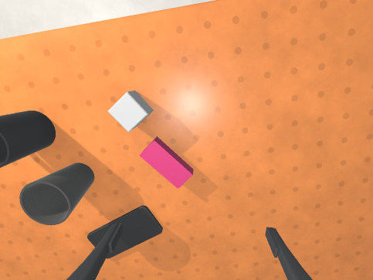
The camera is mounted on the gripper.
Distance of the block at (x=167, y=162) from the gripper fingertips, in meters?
0.248 meters
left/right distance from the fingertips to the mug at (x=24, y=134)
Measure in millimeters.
left by 249 millimeters
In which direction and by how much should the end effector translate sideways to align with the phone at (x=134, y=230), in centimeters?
left by 12.6 centimeters
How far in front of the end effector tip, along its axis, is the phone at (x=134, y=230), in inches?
9.8 inches
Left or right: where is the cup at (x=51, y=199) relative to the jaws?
left
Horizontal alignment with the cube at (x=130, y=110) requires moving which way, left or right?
left
